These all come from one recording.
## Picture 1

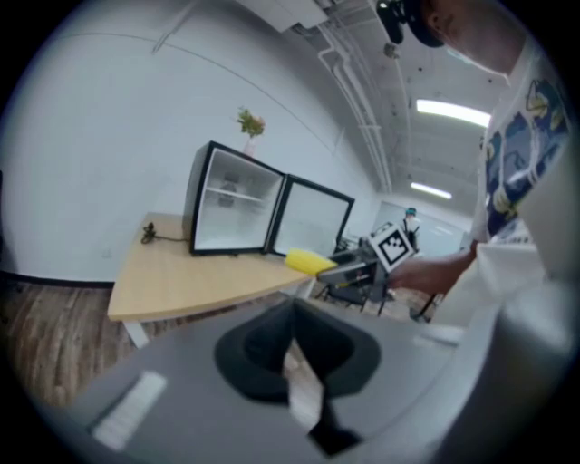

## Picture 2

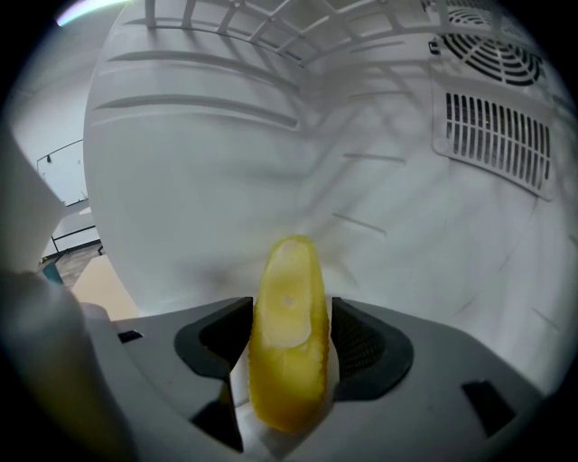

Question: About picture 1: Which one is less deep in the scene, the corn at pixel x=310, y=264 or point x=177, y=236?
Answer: The corn at pixel x=310, y=264.

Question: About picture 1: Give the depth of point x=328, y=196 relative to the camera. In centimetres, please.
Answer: Around 73.1cm.

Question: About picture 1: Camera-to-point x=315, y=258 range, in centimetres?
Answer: Around 28.3cm.

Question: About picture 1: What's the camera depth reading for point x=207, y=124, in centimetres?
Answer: Around 84.9cm.

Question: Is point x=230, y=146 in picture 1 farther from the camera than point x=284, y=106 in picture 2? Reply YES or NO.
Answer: YES.

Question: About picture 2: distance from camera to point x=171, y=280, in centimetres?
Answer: Around 9.6cm.

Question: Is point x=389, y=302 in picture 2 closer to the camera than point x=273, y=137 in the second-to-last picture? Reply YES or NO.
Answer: YES.

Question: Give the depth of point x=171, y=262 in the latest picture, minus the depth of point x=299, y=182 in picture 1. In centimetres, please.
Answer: -60.4cm.

